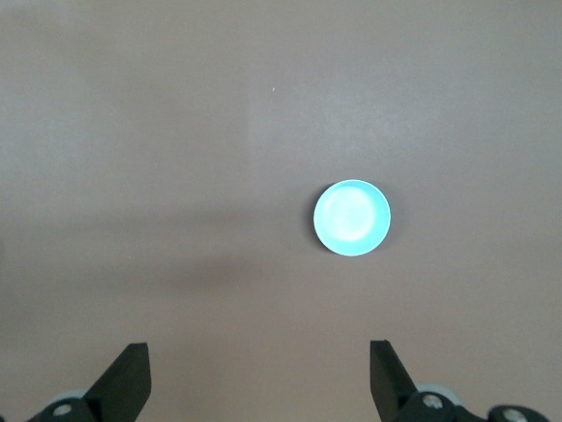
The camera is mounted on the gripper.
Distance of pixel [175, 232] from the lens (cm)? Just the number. 64
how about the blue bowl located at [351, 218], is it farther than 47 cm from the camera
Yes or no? Yes
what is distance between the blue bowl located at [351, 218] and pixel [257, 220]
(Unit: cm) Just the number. 16
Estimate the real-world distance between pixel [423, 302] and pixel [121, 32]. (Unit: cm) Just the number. 67
